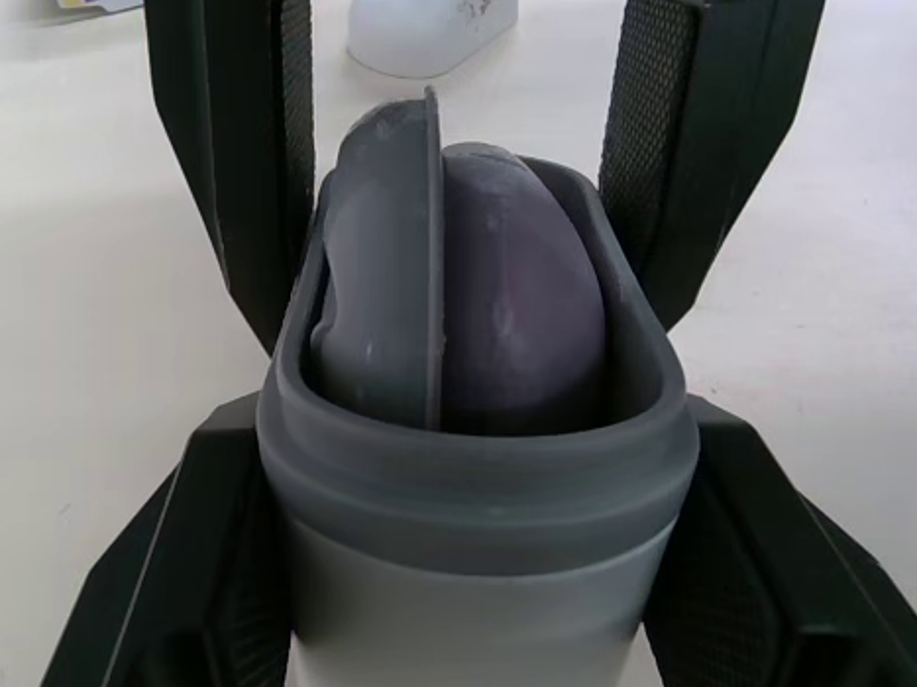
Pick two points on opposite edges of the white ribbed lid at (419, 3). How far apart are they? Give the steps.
Physical size ≈ 5.8 cm
Edges: (352, 3), (517, 3)
Size in pixels = 517 - 352 = 165 px
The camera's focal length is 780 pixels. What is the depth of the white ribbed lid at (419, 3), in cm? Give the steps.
Depth = focal length * physical size / size in pixels = 780 * 5.8 / 165 = 27.4 cm
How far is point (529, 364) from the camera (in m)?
0.07
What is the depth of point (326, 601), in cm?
7.3
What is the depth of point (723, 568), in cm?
6.6
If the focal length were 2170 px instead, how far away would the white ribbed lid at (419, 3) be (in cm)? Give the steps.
Depth = focal length * physical size / size in pixels = 2170 * 5.8 / 165 = 76.3 cm
